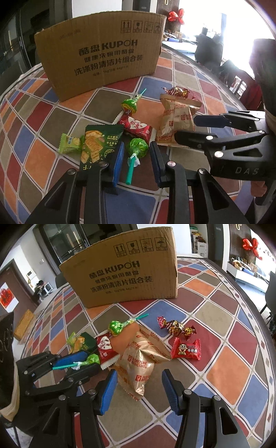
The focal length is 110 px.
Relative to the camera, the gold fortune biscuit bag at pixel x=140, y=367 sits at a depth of 11 centimetres.
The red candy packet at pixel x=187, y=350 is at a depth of 13 centimetres.
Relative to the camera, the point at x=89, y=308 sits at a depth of 26 centimetres.
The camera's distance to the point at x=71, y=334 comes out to 21 centimetres.
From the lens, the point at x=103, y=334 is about 17 centimetres away.
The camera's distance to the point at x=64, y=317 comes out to 28 centimetres.
